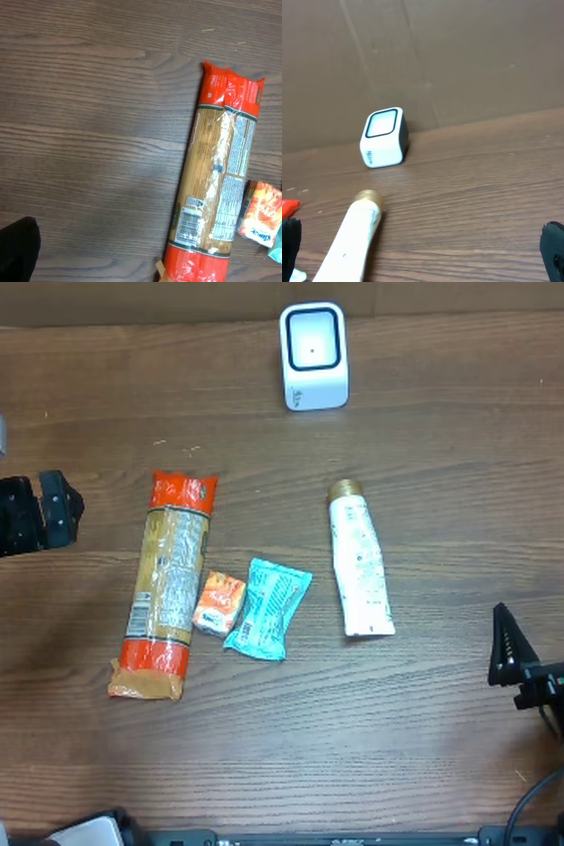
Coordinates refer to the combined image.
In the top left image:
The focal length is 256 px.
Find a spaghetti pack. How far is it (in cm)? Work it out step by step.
Location: (220, 172)
Edges: (181, 169), (245, 182)
Span in pixels = √((245 - 181)² + (182 - 169)²) = 65 px
True span ≈ 8.4 cm
Depth = focal length · true span / span in pixels = 256 · 8.4 / 65 = 33.1 cm
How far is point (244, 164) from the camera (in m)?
0.333
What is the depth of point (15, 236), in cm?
7.9
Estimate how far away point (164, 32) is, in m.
0.366
